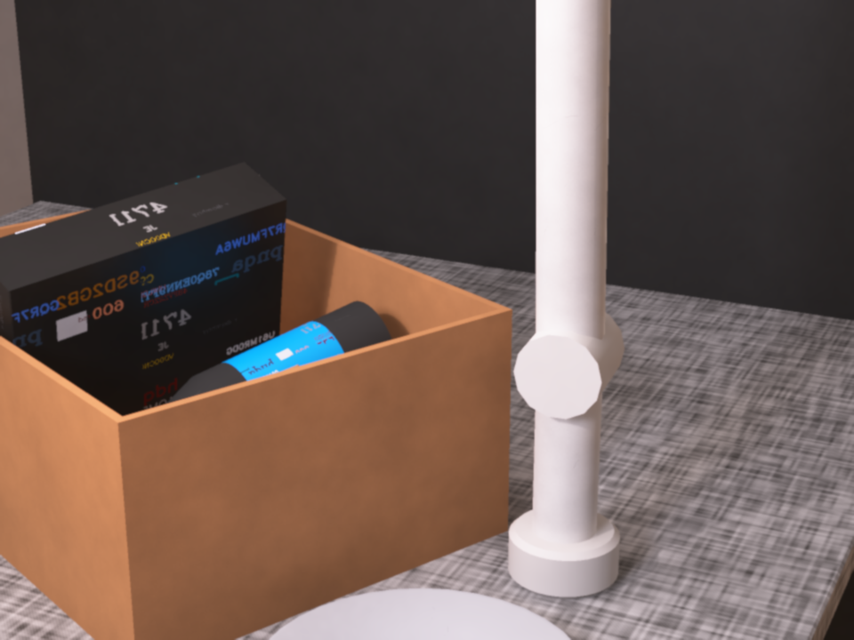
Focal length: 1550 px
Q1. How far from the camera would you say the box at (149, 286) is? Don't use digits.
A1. one thousand seventy-two millimetres

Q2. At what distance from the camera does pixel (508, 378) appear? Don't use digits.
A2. one thousand seventy-three millimetres

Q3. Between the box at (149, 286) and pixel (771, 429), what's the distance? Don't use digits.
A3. five hundred thirty-three millimetres

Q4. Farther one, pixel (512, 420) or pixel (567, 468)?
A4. pixel (512, 420)

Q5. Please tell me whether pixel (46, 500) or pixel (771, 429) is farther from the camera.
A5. pixel (771, 429)

